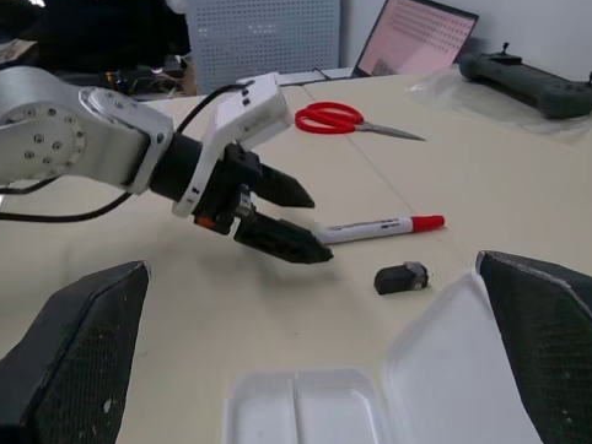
A string stretched from the surface at x=125, y=146 to the surface at x=394, y=401 would measure 228 millimetres.
A string stretched from the surface at x=371, y=340 to the surface at x=251, y=185 would measure 138 millimetres.
A string stretched from the surface at x=516, y=81 to the surface at x=361, y=221 would measure 409 millimetres.
Between the surface at x=371, y=340 and the surface at x=383, y=28, the greater distance from the camera belongs to the surface at x=383, y=28.
Weighing the surface at x=251, y=185 against the surface at x=516, y=81 for camera distance, the nearer is the surface at x=251, y=185.
Looking through the camera, the surface at x=125, y=146 is about 311 millimetres away.
